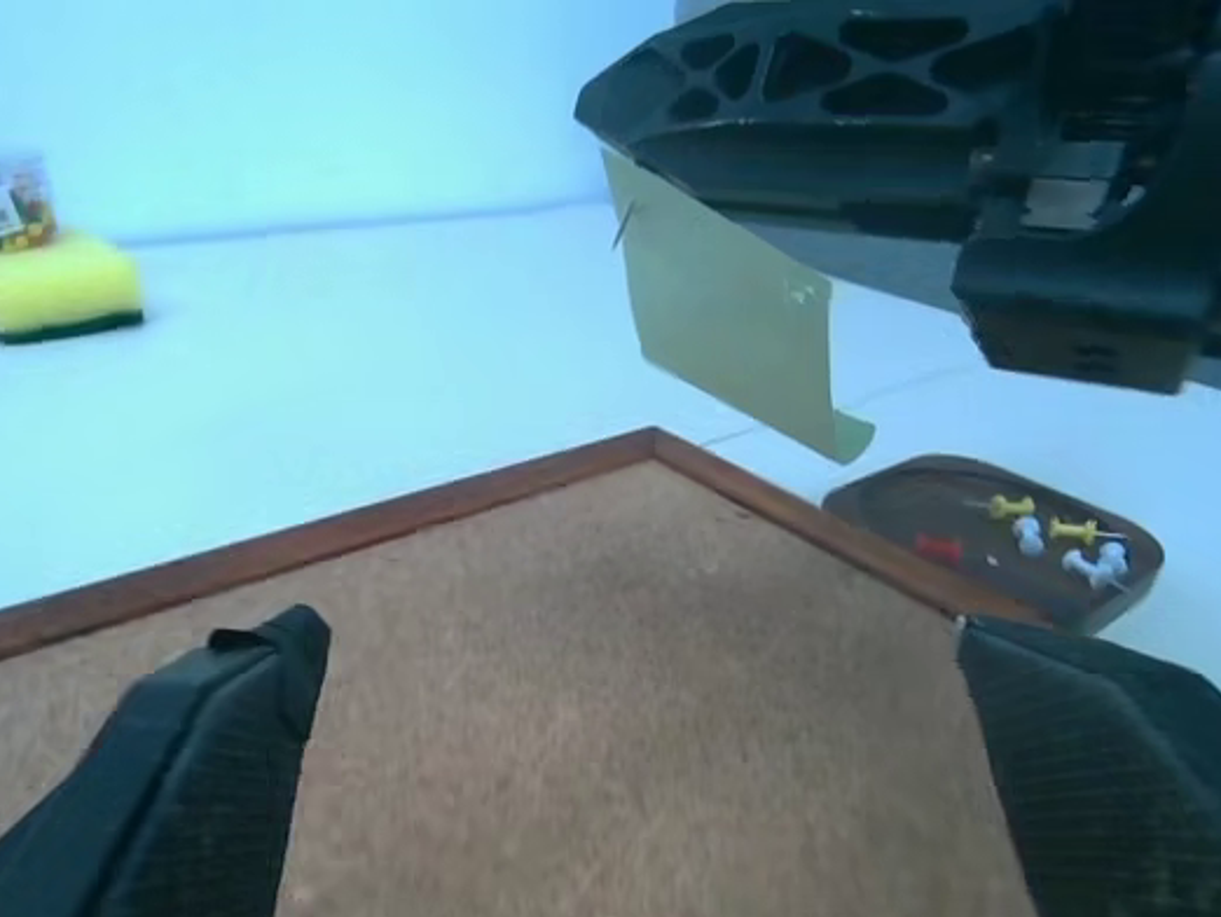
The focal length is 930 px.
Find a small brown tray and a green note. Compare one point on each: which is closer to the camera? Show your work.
Small brown tray: at (894, 499), depth ≈ 31.2 cm
Green note: at (730, 305), depth ≈ 16.2 cm
Comparison: 16.2 < 31.2
Closer: green note
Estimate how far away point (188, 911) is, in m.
0.068
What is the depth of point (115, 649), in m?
0.211
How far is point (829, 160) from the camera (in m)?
0.117
